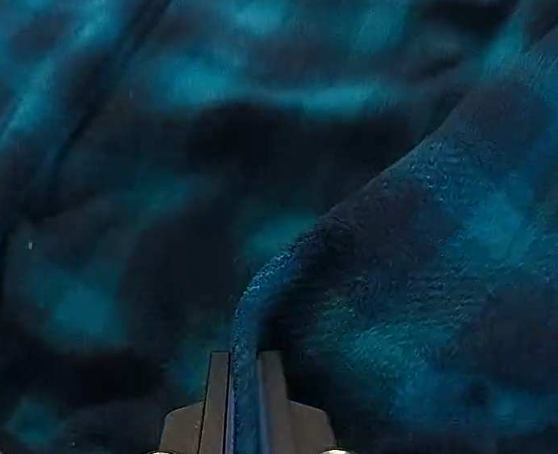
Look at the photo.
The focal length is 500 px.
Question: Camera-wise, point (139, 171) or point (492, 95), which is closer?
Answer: Point (492, 95).

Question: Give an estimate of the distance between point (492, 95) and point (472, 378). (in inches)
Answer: 3.3 in.

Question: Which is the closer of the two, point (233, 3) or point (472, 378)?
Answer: Point (472, 378).

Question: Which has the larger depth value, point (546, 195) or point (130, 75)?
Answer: Point (130, 75).

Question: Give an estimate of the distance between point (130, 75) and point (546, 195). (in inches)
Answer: 6.7 in.

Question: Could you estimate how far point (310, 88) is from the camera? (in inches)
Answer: 7.5 in.

